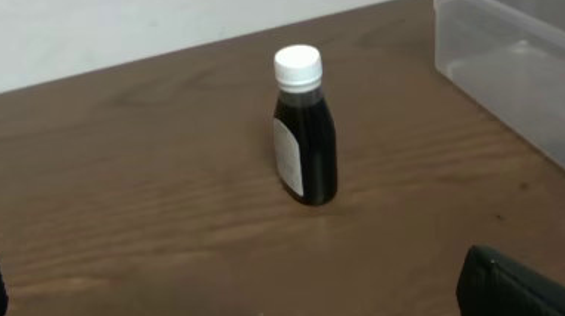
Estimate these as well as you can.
I need to know whether the bottle at x=306, y=149 is less than 7 inches from the hand's fingertips.
No
